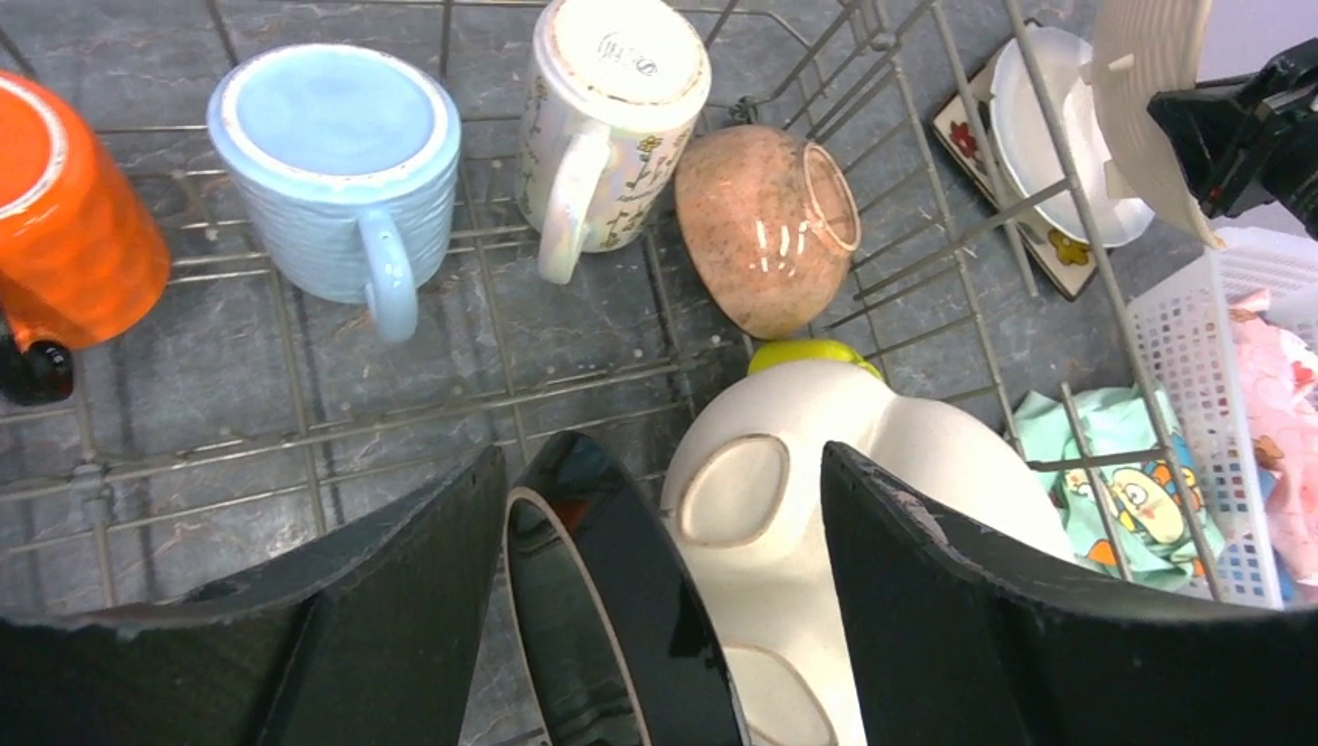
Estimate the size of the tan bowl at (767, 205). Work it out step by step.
Physical span ≈ 11.5 cm
Edge pixels: (735, 128), (807, 321)
Span in the image = √((807 − 735)² + (321 − 128)²) = 206 px
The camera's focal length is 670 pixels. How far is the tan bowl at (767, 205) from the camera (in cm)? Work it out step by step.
Distance from the camera = focal length × physical span / span in the image = 670 × 11.5 / 206 = 37.4 cm
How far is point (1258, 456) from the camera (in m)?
0.54
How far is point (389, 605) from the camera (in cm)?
8.6
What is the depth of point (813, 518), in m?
0.31
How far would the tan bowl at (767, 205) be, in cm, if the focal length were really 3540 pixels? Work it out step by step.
Distance from the camera = focal length × physical span / span in the image = 3540 × 11.5 / 206 = 197.6 cm
